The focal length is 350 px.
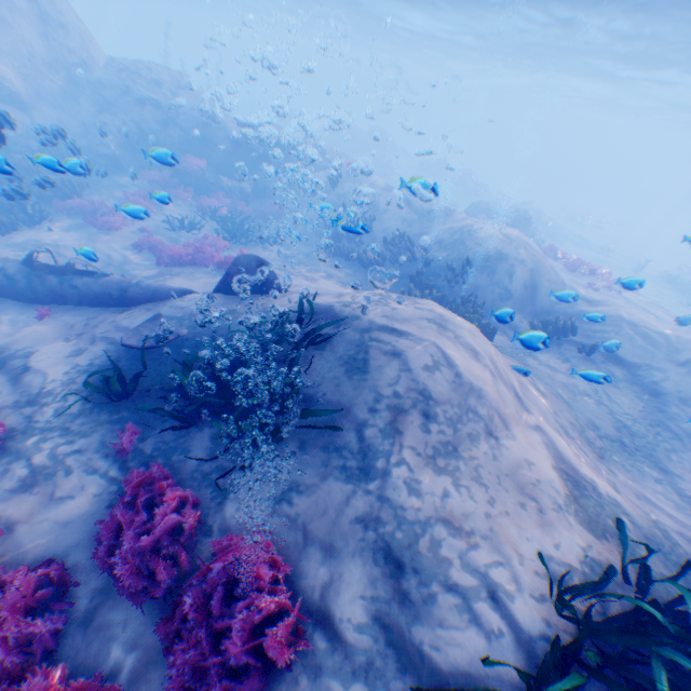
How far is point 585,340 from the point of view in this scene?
34.1ft

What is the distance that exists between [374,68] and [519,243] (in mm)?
80793

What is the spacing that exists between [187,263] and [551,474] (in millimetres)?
11896

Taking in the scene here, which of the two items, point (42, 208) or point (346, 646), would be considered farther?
point (42, 208)

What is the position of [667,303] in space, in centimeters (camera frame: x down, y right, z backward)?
(-265, 2055, -2203)

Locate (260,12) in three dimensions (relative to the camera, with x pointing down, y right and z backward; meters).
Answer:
(-40.82, -10.39, -42.34)

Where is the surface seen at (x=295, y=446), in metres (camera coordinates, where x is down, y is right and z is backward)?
(1.34, -0.67, -4.60)

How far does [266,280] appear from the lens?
26.2ft

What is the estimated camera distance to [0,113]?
899 centimetres

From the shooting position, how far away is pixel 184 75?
22.4 meters

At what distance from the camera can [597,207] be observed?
58875mm

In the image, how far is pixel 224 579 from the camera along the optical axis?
3.28 metres

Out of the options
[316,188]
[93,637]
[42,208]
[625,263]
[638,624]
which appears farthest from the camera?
[625,263]

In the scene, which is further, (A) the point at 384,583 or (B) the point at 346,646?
(A) the point at 384,583

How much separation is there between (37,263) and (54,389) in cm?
583

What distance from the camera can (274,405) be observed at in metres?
4.88

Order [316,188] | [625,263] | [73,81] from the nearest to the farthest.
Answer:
[316,188] → [73,81] → [625,263]

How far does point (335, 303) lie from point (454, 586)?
16.3 feet

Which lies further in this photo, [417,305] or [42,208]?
[42,208]

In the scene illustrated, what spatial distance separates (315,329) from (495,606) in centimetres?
399

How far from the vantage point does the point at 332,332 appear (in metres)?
5.92

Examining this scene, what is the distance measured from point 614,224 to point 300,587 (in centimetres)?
5583

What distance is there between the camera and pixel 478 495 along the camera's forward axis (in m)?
4.14
